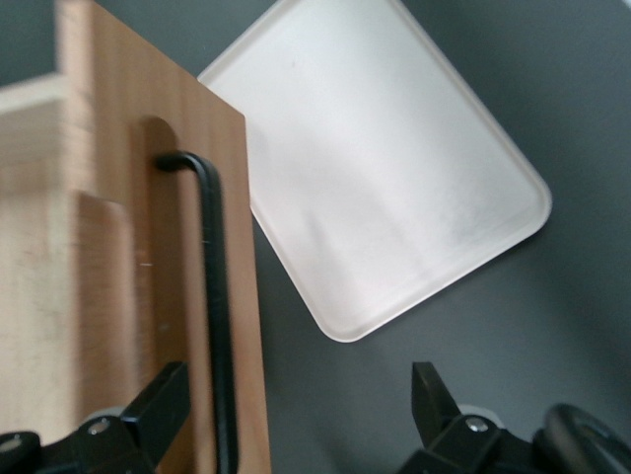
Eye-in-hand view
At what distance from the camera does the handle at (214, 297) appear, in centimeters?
16.7 cm.
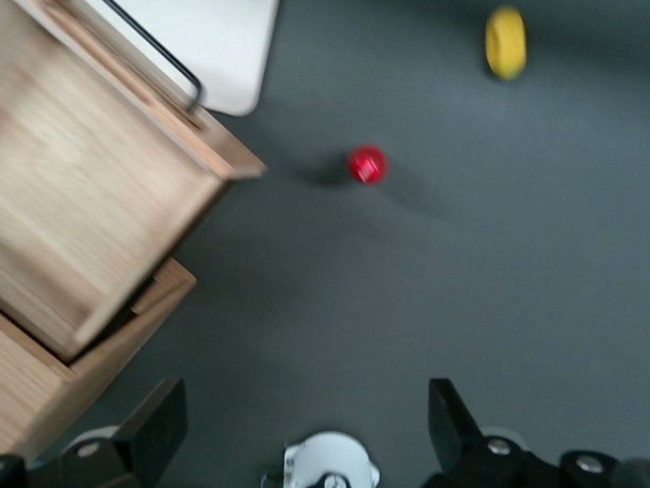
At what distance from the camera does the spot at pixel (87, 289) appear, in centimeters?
45.4 cm.
